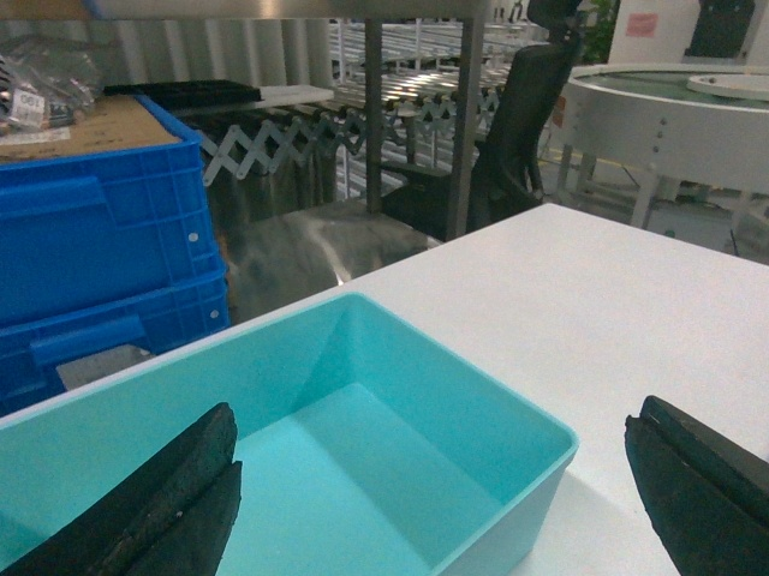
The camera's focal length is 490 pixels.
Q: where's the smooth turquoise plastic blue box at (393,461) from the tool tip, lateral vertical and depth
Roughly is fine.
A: left: 0.01 m, down: 0.24 m and forward: 0.20 m
